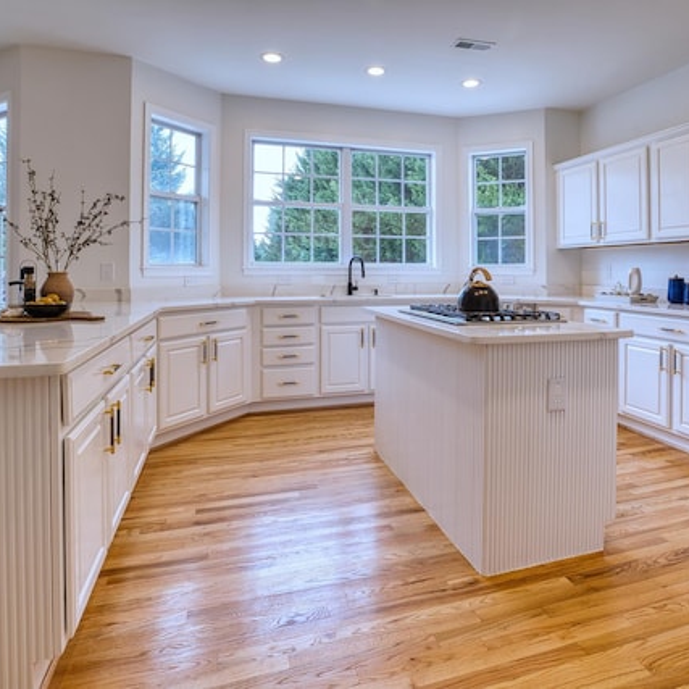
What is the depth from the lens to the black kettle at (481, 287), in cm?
250.2
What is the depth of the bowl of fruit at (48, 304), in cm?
243.9
